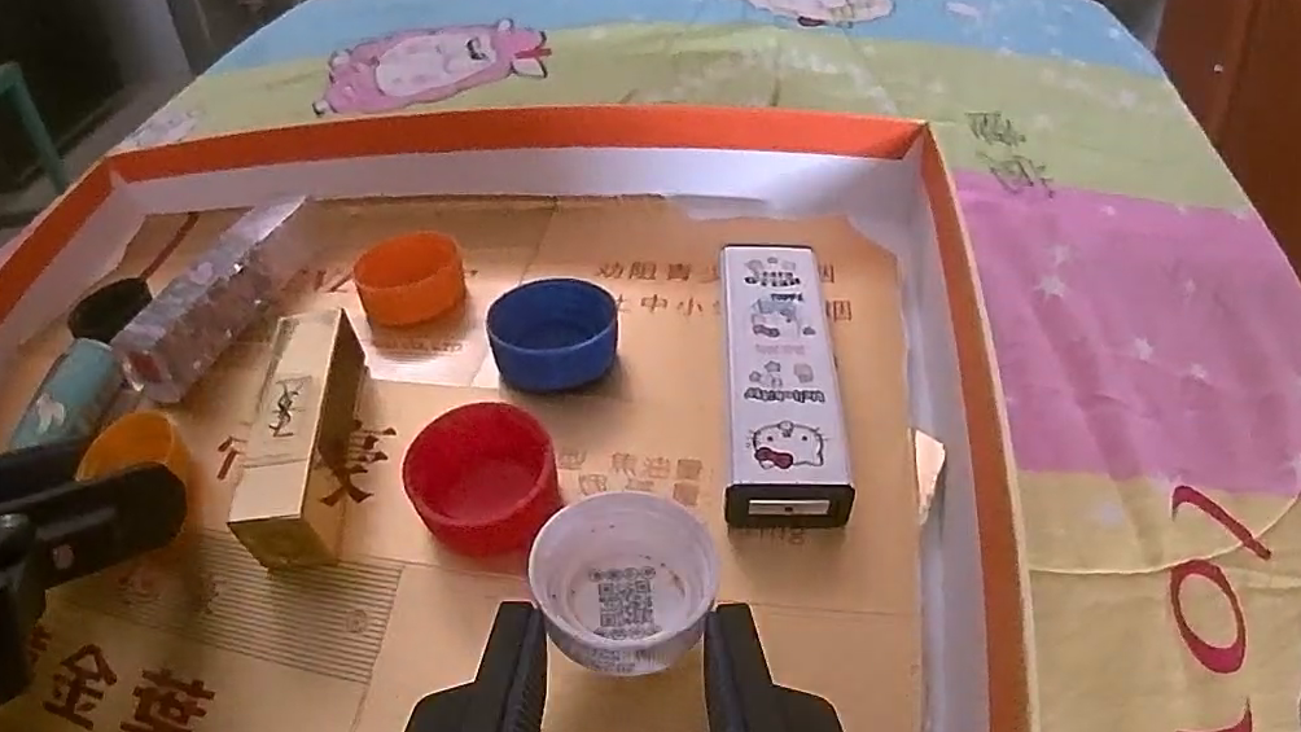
Horizontal move in the image needed to bring the blue cap at 548,331 to the gold box at 289,505: left.
Considering only the image's vertical axis, the way the blue cap at 548,331 lies from the gold box at 289,505 is up.
